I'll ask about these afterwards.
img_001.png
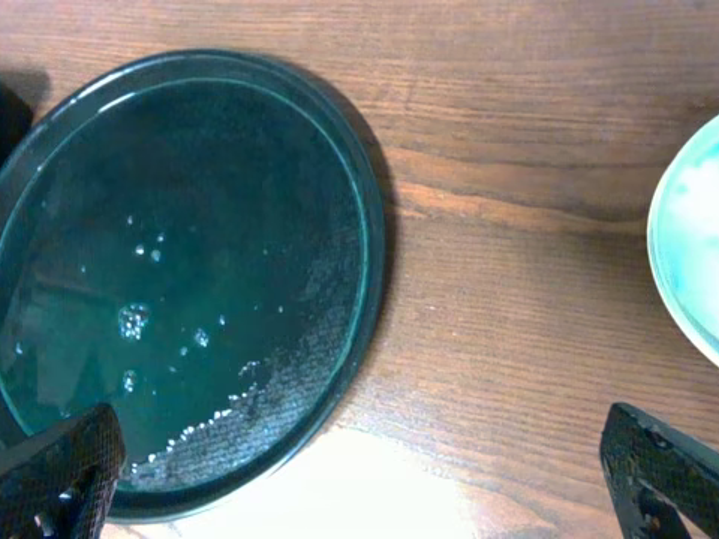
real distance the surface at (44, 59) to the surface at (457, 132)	40.6 cm
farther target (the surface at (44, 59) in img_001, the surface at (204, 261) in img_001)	The surface at (44, 59) in img_001
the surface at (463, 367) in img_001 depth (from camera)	31.6 cm
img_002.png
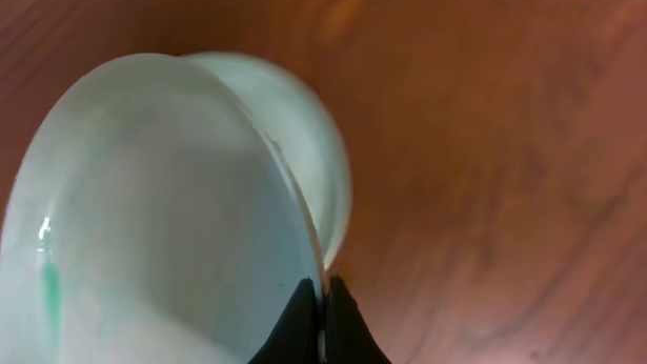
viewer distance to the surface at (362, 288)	23.2 cm
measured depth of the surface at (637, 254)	23.1 cm
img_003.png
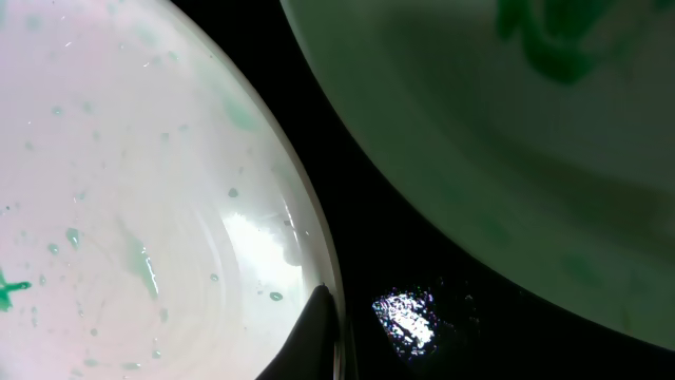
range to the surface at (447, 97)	7.5 cm
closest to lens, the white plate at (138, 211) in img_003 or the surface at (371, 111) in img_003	The surface at (371, 111) in img_003
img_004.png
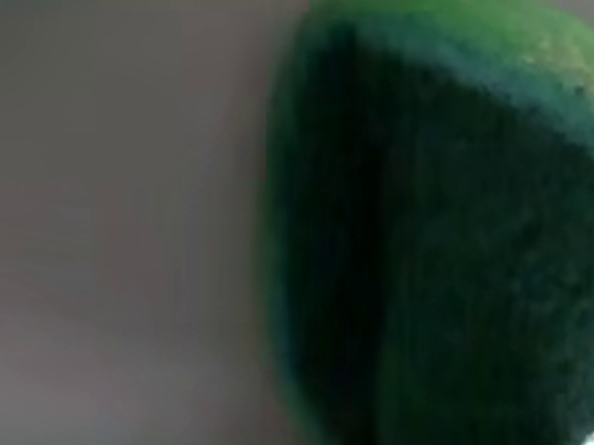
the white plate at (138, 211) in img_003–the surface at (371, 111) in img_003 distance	8.0 cm
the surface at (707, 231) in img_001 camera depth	29.2 cm
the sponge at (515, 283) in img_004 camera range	7.9 cm
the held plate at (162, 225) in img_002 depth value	12.0 cm
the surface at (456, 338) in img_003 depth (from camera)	9.7 cm
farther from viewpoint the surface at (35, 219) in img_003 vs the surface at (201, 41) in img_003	The surface at (35, 219) in img_003
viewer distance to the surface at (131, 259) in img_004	8.7 cm
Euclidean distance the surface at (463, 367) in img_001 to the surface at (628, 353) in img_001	9.9 cm
